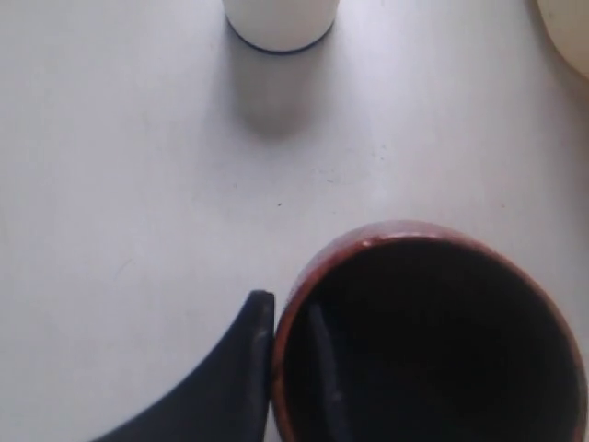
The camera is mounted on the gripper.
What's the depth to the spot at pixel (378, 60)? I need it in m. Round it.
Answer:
Around 0.21 m
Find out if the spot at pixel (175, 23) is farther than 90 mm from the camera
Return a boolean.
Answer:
True
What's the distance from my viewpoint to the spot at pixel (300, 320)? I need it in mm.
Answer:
Around 99 mm
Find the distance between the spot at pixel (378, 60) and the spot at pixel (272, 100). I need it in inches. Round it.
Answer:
Around 2 in
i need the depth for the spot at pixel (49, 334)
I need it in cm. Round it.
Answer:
Around 18 cm
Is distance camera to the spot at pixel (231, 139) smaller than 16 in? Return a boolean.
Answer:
True
